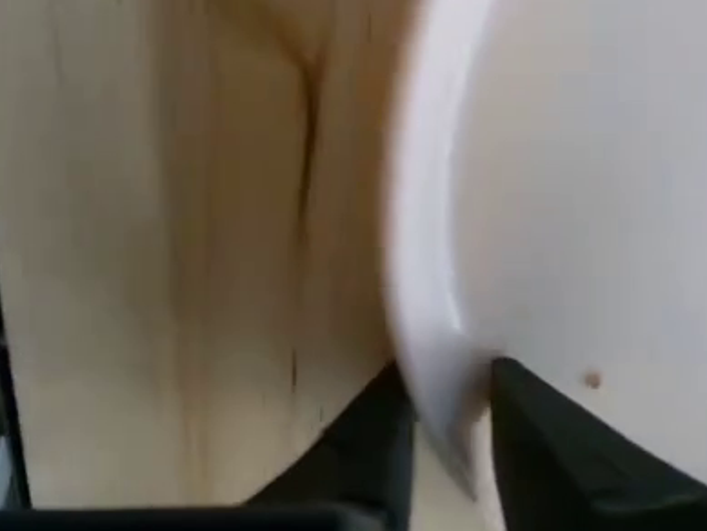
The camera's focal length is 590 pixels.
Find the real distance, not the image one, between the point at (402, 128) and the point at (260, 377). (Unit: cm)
5.1 cm.
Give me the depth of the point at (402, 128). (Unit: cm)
8.2 cm.
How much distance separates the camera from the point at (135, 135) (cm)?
8.9 cm.
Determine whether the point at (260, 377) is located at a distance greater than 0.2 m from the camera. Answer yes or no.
No.
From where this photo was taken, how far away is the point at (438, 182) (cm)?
8.8 cm.
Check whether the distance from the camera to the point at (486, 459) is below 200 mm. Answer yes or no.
Yes.
